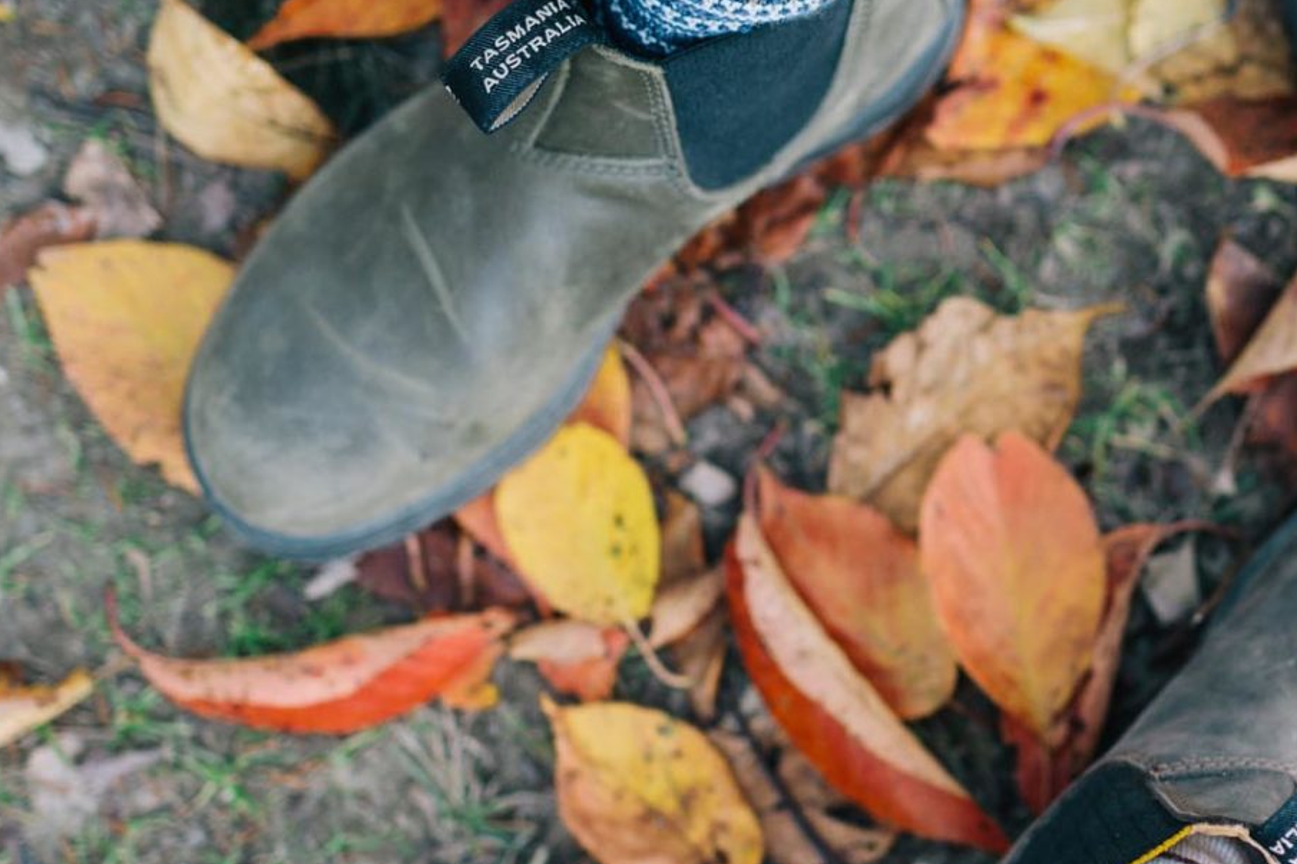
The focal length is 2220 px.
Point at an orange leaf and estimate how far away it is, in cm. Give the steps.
Position in the image: (336, 675)
Opposite edges: (156, 691), (496, 654)
Size in the image = √((496 − 156)² + (691 − 654)²) = 342 px
True size ≈ 10.4 cm
Distance = focal length × true size ÷ size in the image = 2220 × 10.4 ÷ 342 = 67.5 cm
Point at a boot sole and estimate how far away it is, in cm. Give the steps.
Position in the image: (549, 411)
Opposite edges: (283, 560), (958, 35)
Size in the image = √((958 − 283)² + (560 − 35)²) = 855 px
True size ≈ 25.8 cm
Distance = focal length × true size ÷ size in the image = 2220 × 25.8 ÷ 855 = 67.0 cm
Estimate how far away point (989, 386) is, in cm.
68.8
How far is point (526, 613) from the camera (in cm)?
68.7
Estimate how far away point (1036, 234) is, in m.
0.703
